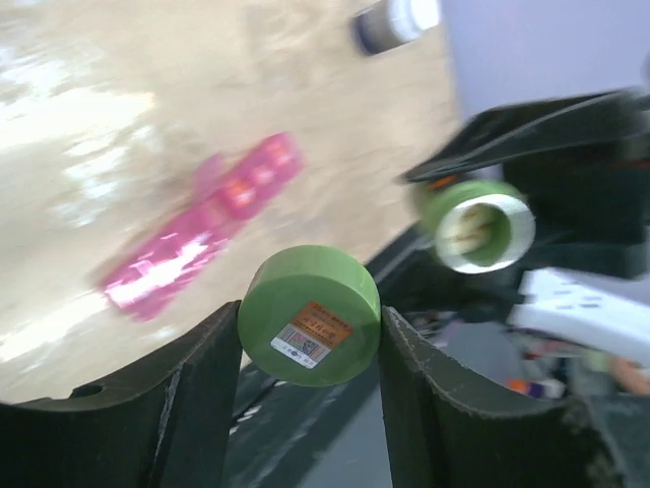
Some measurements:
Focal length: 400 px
How far does the camera sit from the spot at <179, 434>? No need to be exact. Use a full sentence.
From the lens, the spot at <179, 434> is about 3in away.

Camera distance of the spot at <277, 355>? No need to be exact. Use a full sentence.
The photo places the spot at <277, 355> at a depth of 5in.

the depth at the spot at <288, 410>? No need to be exact. Use a full sentence.
From where the picture was taken, the spot at <288, 410> is about 16in away.

Along the viewing direction, how far away is the spot at <86, 198>? No need to be exact. Use a full sentence.
Measured from the camera, the spot at <86, 198> is 11in away.

Estimate the distance between the camera and the spot at <268, 60>. No need to be exact. Use a full sentence.
Seen from the camera, the spot at <268, 60> lies at a depth of 15in.

Tell me the distance from the camera to the spot at <150, 165>. No need to be exact. Use a full sentence.
From the lens, the spot at <150, 165> is about 12in away.

Find the distance between the spot at <121, 96> and the camera. No need to be exact. Use a full sentence.
The photo places the spot at <121, 96> at a depth of 11in.

Tell me how far it is between the spot at <277, 355> and the spot at <268, 60>. No need to be exact. Use a full sentence.
Going straight from the spot at <277, 355> to the spot at <268, 60> covers 13in.

